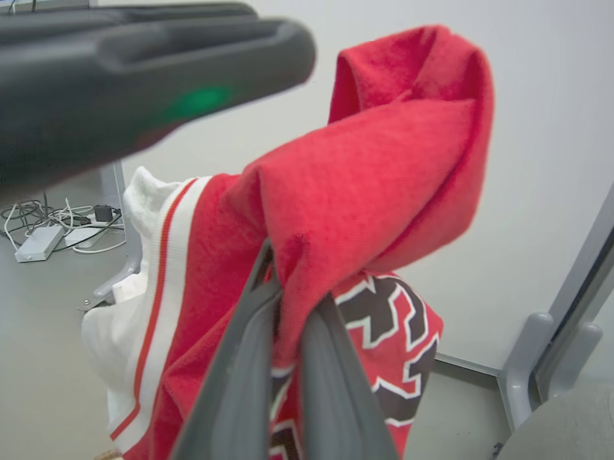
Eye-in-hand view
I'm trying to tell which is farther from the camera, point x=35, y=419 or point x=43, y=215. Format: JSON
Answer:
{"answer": "point x=43, y=215"}
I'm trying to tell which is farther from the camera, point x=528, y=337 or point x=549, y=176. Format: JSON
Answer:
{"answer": "point x=528, y=337"}
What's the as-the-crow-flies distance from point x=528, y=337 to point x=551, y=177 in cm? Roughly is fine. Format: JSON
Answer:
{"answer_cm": 31}
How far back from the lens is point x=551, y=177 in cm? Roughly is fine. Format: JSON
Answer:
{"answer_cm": 49}
